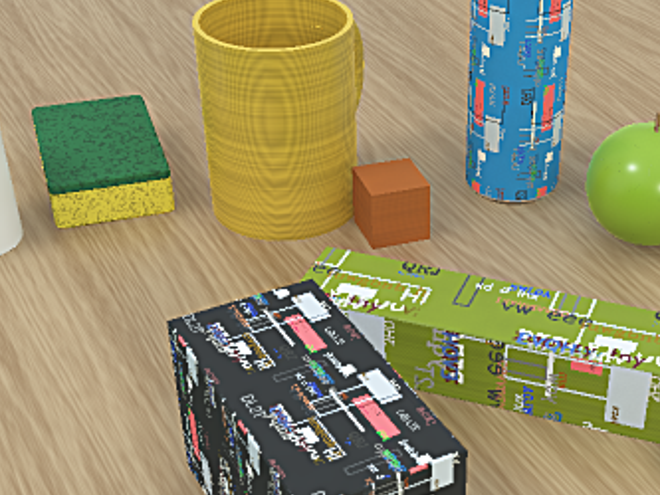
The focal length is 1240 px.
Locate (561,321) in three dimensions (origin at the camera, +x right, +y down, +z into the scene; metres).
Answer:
(0.101, 0.032, 0.535)

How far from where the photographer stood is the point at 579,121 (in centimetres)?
78.3

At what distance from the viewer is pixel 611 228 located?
25.32 inches

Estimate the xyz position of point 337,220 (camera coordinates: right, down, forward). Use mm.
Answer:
(5, -14, 678)

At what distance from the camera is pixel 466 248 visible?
2.164 feet

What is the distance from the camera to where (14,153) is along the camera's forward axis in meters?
0.763

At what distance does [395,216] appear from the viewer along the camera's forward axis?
2.149 feet

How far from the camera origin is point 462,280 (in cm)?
56.5

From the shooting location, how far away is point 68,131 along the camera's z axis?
0.724 m

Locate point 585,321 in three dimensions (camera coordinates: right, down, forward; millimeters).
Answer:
(112, 32, 534)

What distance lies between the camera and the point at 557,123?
67.8 centimetres

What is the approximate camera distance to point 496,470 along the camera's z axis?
51.1cm
